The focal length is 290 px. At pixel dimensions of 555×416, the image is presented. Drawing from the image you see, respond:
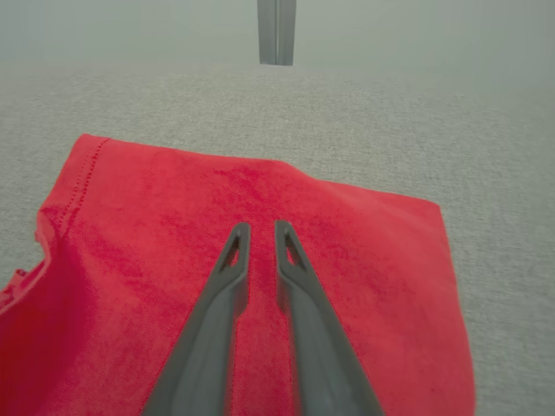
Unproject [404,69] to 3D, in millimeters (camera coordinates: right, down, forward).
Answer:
(256, -280, 592)

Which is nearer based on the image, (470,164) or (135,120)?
(470,164)

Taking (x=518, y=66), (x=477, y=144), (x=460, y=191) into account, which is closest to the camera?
(x=460, y=191)

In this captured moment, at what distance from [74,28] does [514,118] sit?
87.0cm

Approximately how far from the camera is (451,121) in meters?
0.26

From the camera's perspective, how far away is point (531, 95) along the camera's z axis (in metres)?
0.31

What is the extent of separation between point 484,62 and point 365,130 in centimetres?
49.1

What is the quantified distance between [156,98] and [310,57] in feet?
1.43

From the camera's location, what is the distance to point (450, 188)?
0.21m

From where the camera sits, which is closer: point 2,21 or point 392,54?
point 392,54

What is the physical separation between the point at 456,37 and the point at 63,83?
64.3 centimetres

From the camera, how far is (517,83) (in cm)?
57.4

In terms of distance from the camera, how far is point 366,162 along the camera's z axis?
0.22 meters

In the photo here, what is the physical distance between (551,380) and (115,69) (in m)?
0.46

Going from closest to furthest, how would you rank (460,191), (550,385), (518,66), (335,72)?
(550,385) → (460,191) → (335,72) → (518,66)

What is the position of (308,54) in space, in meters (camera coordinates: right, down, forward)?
(0.065, -0.325, 0.605)

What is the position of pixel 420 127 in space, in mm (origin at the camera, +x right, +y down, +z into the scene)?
(121, -69, 253)

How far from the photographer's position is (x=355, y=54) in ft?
1.93

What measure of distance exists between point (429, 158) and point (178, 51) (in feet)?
2.06

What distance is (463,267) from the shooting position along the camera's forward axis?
0.17 meters

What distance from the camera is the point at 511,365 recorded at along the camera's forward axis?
0.462 feet

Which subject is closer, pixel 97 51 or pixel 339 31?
pixel 339 31

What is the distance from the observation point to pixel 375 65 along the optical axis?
59.3cm
